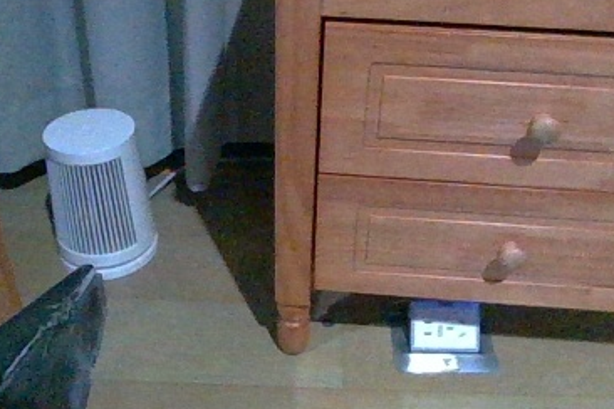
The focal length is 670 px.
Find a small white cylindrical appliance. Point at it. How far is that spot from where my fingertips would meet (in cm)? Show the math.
Where the fingertips would meet: at (368, 296), depth ≈ 10.2 cm
Small white cylindrical appliance: at (103, 220), depth ≈ 83.4 cm
Forward = object depth − fingertip depth = 83.4 − 10.2 = 73.2 cm
Right of the fingertips ≈ -26.6 cm
Down from the fingertips ≈ 6.0 cm
Total distance = √(forward² + right² + down²) = √(73.2² + (-26.6)² + 6.0²) = 78.1 cm
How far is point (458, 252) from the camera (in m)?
0.665
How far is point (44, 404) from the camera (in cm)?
8.3
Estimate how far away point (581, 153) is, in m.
0.586
